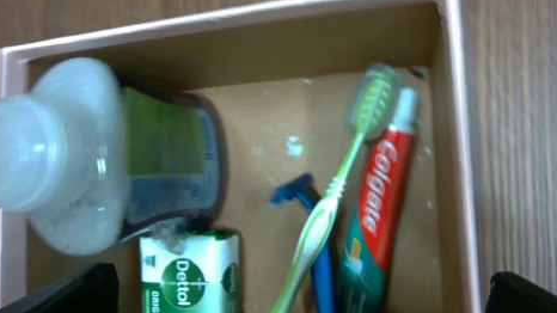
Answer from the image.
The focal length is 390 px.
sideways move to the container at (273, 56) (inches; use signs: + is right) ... -0.5
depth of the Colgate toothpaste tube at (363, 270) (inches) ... 8.1
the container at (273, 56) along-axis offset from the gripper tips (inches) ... 4.7
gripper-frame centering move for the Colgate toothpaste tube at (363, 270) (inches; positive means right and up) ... (+1.4, -3.0)
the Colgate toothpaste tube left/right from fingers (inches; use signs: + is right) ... +1.4
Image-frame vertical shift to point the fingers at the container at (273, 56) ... up
